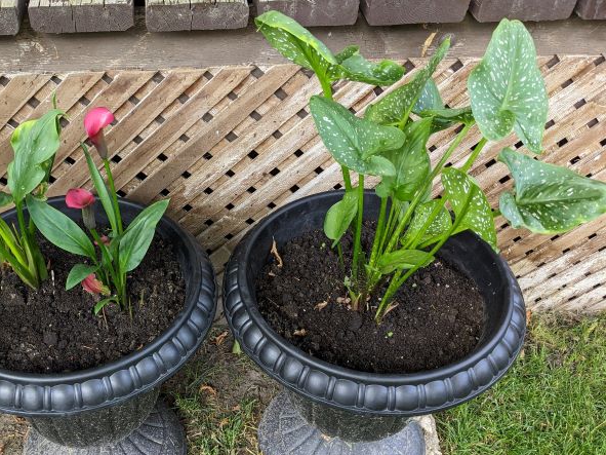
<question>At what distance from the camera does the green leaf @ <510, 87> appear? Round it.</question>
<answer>95 cm</answer>
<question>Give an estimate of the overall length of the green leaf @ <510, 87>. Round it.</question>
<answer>14 cm</answer>
